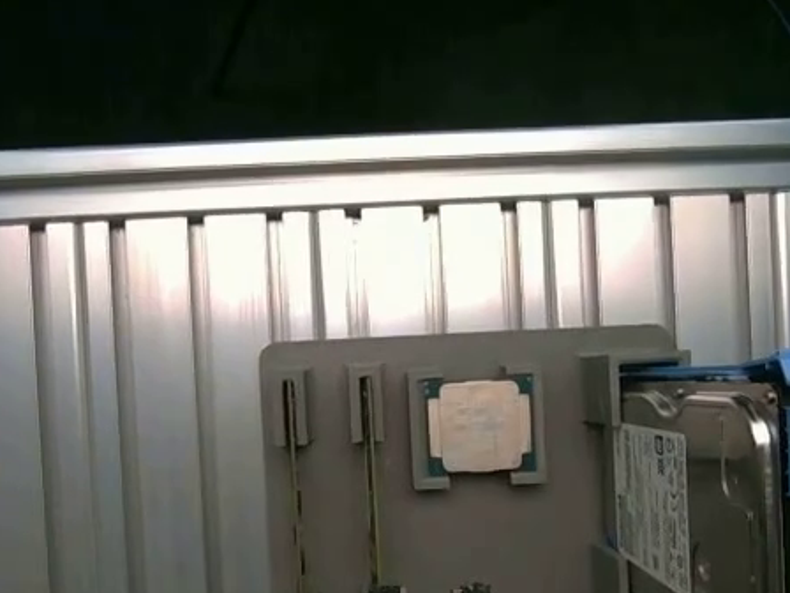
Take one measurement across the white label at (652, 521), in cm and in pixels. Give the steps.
Actual span ~ 6.2 cm
Edge pixels: (649, 428), (654, 578)
Apparent span = sqrt((654 - 649)**2 + (578 - 428)**2) = 150 px
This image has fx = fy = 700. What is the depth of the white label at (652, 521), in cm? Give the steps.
Depth = focal length * actual span / apparent span = 700 * 6.2 / 150 = 28.9 cm
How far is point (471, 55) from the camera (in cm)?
112.7
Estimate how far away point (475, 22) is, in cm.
112.9
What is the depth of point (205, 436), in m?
0.351
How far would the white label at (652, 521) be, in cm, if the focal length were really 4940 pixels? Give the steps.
Depth = focal length * actual span / apparent span = 4940 * 6.2 / 150 = 204.2 cm
